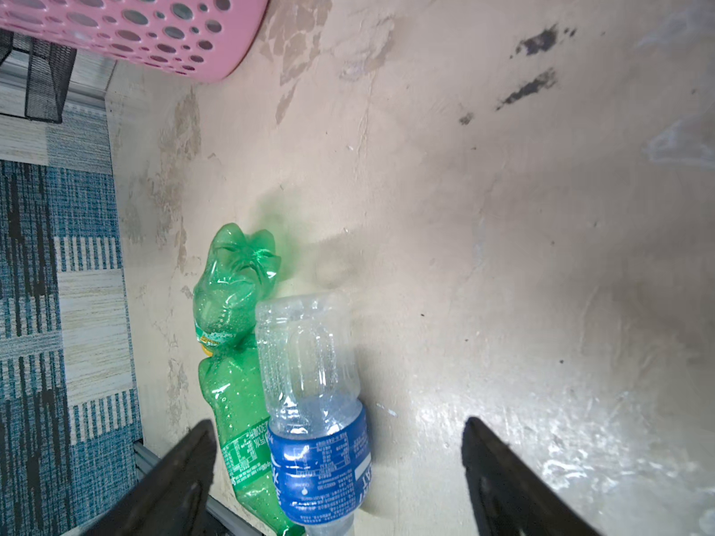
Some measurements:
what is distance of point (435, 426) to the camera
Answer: 18.1 cm
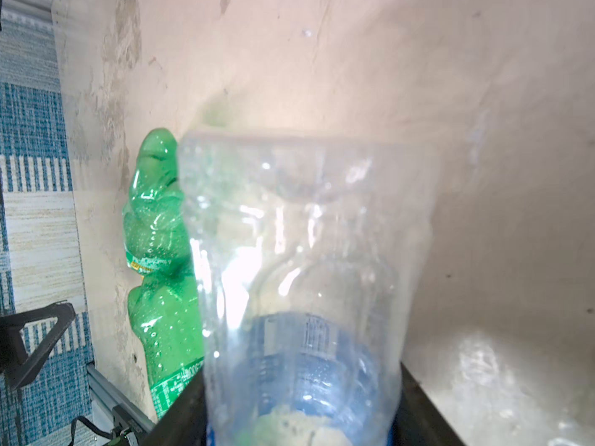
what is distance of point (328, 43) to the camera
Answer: 14.5 cm
